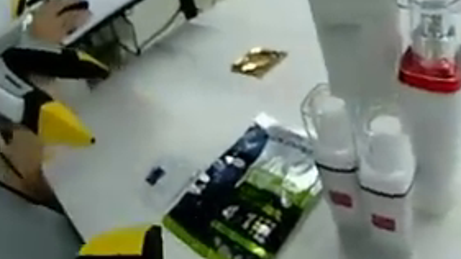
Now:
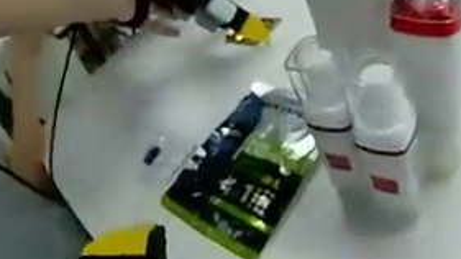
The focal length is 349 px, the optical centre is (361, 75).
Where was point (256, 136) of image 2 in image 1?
[259, 167]
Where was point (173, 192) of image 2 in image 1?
[174, 213]
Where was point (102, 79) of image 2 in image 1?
[106, 96]
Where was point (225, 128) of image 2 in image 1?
[229, 157]
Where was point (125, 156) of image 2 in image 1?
[127, 174]
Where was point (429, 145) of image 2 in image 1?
[425, 188]
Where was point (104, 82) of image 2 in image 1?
[107, 99]
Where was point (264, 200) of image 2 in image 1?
[265, 229]
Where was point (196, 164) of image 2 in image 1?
[198, 189]
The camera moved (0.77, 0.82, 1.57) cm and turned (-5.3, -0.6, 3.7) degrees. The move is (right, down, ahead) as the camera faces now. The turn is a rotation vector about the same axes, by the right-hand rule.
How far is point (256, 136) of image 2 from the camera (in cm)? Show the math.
Same point in image 1: (259, 167)
Lens distortion: too large to triangulate
Estimated depth ≈ 29.9 cm
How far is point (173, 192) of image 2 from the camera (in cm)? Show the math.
Same point in image 1: (174, 213)
Lens distortion: too large to triangulate
Estimated depth ≈ 26.3 cm
